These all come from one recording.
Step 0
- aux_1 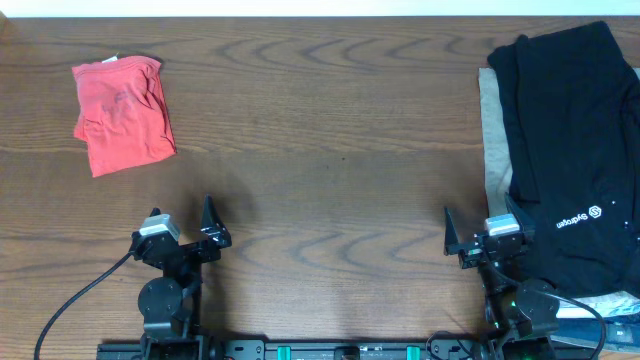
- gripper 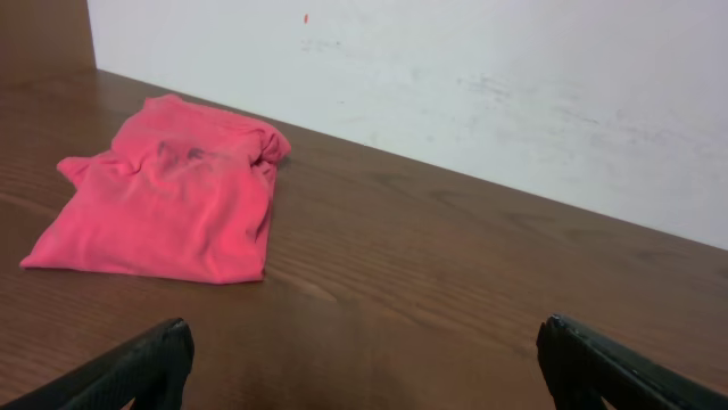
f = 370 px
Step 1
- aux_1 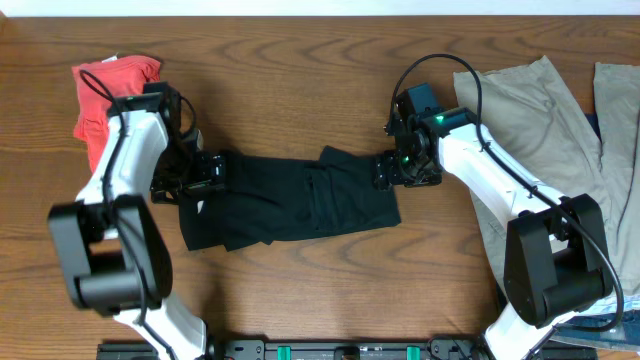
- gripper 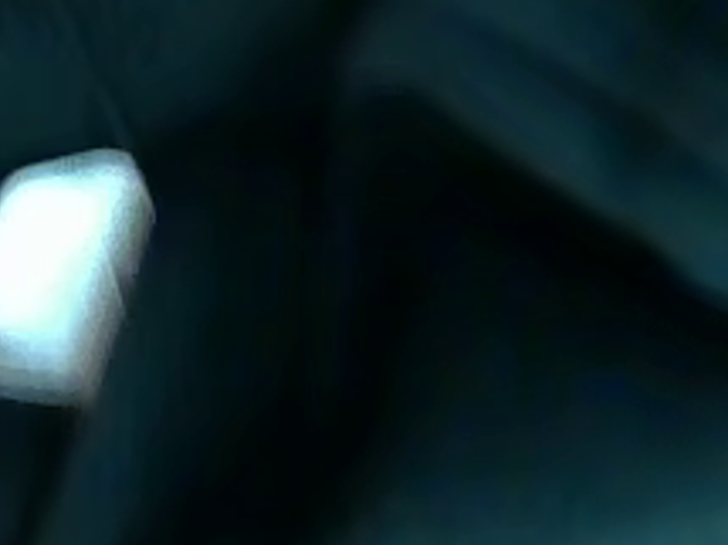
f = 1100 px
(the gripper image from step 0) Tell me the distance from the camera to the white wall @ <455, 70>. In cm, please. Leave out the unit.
55.0
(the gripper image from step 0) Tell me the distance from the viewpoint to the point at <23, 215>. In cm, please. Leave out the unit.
32.8
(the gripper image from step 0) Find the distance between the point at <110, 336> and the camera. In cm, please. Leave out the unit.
25.4
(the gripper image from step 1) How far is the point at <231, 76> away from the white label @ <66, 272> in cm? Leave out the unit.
3.6
